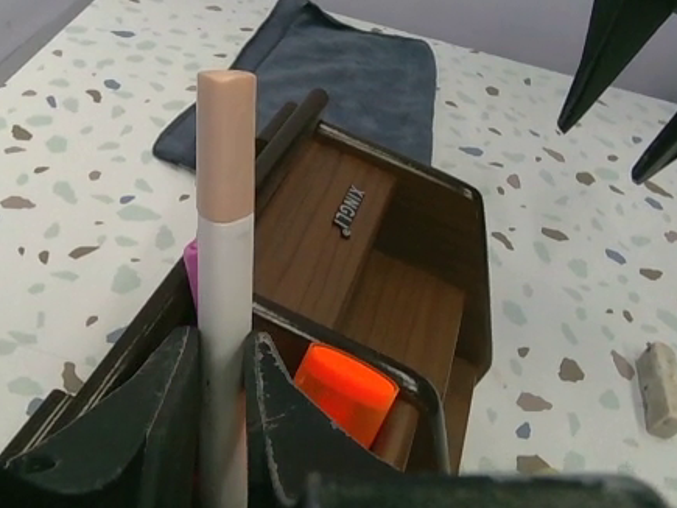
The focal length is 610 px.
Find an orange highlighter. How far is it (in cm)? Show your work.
Position in the image: (344, 385)
Edges: (300, 363), (384, 417)
Size in the image = √((384 - 300)² + (417 - 363)²) = 100 px
Actual size ≈ 2.5 cm
Distance = focal length × actual size / size in the image = 610 × 2.5 / 100 = 15.2 cm
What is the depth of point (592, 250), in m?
0.445
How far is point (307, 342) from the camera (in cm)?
17.3
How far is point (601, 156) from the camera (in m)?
0.545
